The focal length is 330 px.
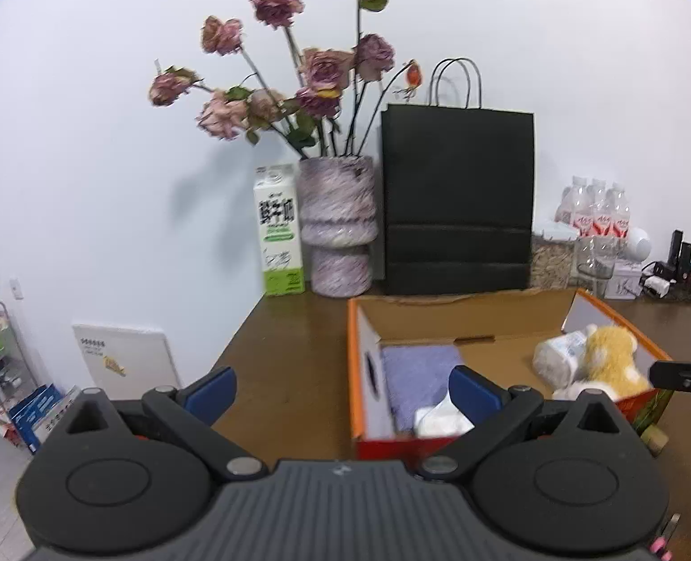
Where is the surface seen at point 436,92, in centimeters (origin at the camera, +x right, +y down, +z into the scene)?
(17.4, -36.0, 55.0)

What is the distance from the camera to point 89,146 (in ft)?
2.088

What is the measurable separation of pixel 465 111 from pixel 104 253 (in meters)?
0.916

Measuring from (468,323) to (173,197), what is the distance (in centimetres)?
65.6

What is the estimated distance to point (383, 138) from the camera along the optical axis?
0.509 metres

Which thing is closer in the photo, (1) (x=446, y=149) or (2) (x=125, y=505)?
(2) (x=125, y=505)

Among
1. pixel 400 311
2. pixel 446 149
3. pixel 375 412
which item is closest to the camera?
pixel 375 412

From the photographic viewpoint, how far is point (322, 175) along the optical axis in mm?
511

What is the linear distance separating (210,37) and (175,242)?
483 mm

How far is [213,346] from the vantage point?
31.57 inches

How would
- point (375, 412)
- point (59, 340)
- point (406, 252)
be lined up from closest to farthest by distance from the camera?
point (375, 412)
point (406, 252)
point (59, 340)

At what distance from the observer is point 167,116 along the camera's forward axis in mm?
609

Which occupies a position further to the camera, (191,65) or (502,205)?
(191,65)

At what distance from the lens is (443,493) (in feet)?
0.163

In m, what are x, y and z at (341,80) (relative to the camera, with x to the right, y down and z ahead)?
(-0.005, -0.270, 0.394)

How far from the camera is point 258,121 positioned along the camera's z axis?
45.5 cm

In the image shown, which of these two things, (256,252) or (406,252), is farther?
(256,252)

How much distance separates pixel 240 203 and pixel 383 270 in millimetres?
326

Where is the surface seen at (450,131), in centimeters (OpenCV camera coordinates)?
(17.0, -24.1, 48.4)

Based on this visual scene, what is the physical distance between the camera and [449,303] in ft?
1.347

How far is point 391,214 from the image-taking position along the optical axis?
1.752 feet

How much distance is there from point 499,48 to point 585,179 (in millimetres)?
317

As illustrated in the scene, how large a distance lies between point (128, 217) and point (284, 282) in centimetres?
46.8
